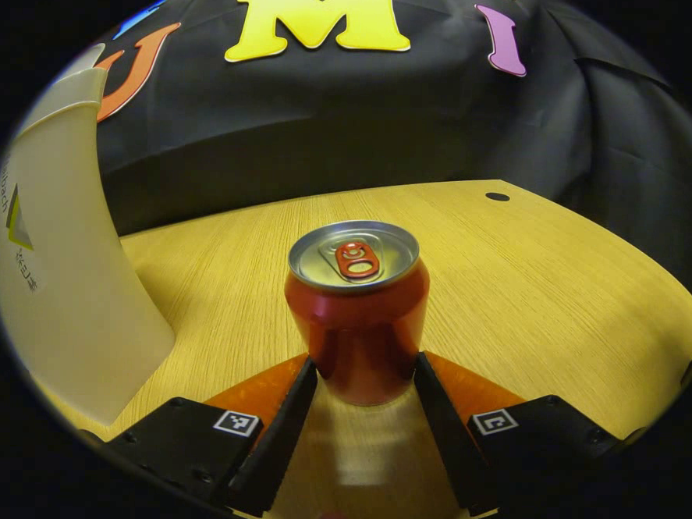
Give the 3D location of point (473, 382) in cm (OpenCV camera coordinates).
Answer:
(6.0, 6.9, 9.6)

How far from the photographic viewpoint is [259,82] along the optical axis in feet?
1.02

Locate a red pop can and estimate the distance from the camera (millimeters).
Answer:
(358, 314), 84 millimeters

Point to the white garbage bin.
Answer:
[68, 282]

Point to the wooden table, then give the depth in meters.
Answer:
(544, 298), 0.188 meters

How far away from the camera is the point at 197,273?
0.29 m

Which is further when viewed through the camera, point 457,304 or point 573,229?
point 573,229

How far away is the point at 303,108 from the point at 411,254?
406mm

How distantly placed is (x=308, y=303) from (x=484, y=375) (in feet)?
0.44

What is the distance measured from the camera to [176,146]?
13.21 inches

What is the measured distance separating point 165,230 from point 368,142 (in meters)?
0.47

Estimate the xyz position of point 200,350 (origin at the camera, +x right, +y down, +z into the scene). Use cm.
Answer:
(-13.0, 8.9, 17.9)

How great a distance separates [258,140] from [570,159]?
831mm

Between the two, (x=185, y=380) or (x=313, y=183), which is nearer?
(x=185, y=380)

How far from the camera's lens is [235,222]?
0.42 m

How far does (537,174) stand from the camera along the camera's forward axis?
0.51 metres

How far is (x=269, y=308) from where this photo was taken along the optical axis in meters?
0.22

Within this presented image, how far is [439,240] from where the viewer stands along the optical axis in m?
0.30

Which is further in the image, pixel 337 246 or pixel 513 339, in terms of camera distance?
pixel 513 339

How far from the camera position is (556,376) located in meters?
0.11
